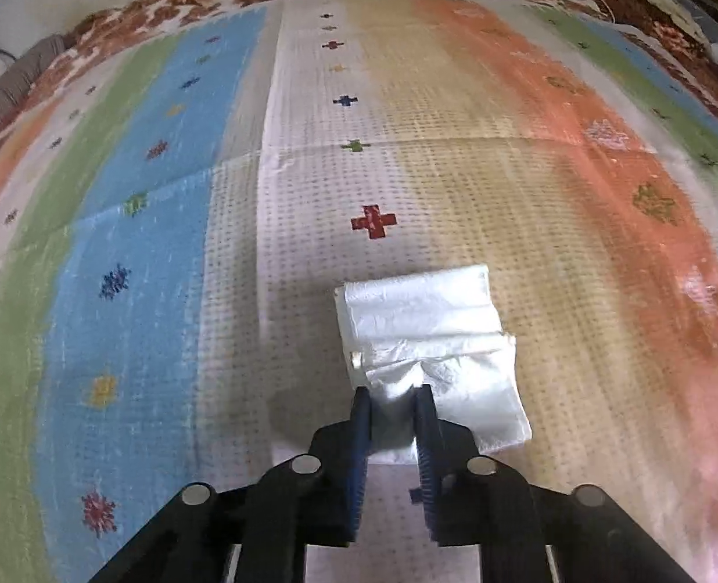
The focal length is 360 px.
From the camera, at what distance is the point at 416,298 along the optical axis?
131 mm

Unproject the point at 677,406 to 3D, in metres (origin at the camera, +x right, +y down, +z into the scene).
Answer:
(0.144, 0.050, 0.107)

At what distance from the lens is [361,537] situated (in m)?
0.10

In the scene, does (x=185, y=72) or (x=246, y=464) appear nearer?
(x=246, y=464)

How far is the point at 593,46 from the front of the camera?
0.33 m

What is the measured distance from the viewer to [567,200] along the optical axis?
0.17m

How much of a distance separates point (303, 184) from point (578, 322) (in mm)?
149

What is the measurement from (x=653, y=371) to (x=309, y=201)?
0.18m

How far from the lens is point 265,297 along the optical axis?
0.15 meters

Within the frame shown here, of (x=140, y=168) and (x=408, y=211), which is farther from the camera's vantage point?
(x=140, y=168)

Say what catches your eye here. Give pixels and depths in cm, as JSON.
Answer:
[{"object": "folded white tissue", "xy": [427, 348], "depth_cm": 11.7}, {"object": "striped mat", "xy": [154, 219], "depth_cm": 18.0}]

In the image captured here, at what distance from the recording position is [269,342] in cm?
13.7

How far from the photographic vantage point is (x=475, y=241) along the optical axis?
156 millimetres

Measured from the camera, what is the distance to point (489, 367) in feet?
0.37

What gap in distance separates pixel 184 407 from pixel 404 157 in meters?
0.16

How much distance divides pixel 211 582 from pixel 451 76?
311 millimetres

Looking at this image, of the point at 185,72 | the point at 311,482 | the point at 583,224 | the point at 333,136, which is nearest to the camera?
the point at 311,482

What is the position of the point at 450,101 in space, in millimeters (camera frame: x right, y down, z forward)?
(60, -132, 216)
